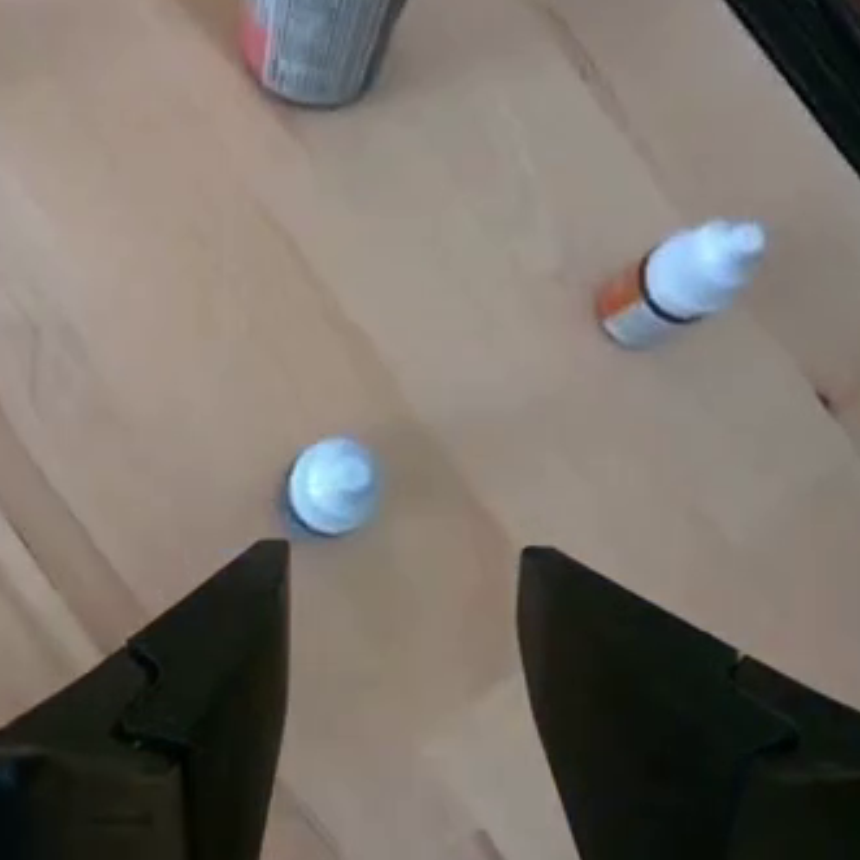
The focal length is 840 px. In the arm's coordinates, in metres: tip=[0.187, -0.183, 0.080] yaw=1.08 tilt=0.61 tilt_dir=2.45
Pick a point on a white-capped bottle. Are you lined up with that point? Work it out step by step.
White-capped bottle: pixel (333, 489)
Where the gripper would land if it went straight down: (337, 617)
Gap right in the picture ~ -0.006 m
Gap up in the picture ~ 0.020 m
Picture right, in the arm's axes = (cos(yaw), sin(yaw)) = (cos(1.08), sin(1.08)) = (0.471, 0.882)
Picture up, in the arm's axes = (-sin(yaw), cos(yaw)) = (-0.882, 0.471)
Move = gap right * picture right + gap up * picture up = -0.006 * (0.471, 0.882) + 0.020 * (-0.882, 0.471) = (-0.020, 0.004) m
Target = tip + move = (0.187, -0.183) + (-0.020, 0.004) = (0.167, -0.179) m
Length of the move = sqrt((-0.020)**2 + 0.004**2) = 0.02040 m
Lined up (within 0.02 m)? 0.02040 >= 0.02, so no
